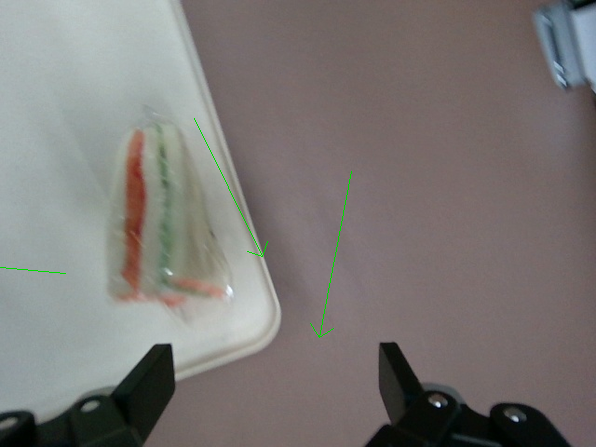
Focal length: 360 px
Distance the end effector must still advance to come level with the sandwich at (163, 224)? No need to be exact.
Close to 8 cm.

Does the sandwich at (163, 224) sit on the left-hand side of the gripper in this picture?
Yes

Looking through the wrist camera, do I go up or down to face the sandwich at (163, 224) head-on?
Should be up.

